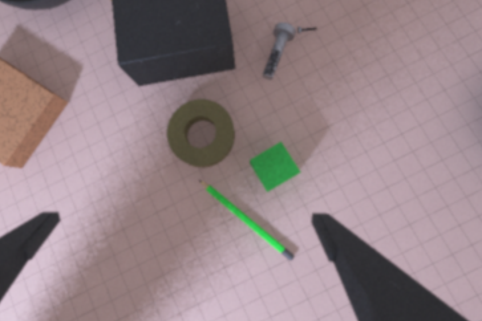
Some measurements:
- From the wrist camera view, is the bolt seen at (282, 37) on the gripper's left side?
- No.
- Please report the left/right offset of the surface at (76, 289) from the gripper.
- Left 0.131 meters.
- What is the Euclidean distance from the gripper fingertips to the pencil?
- 0.206 meters.
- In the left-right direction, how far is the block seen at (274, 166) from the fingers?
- Right 0.063 meters.
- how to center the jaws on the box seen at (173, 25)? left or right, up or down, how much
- Left 0.029 meters, up 0.053 meters.
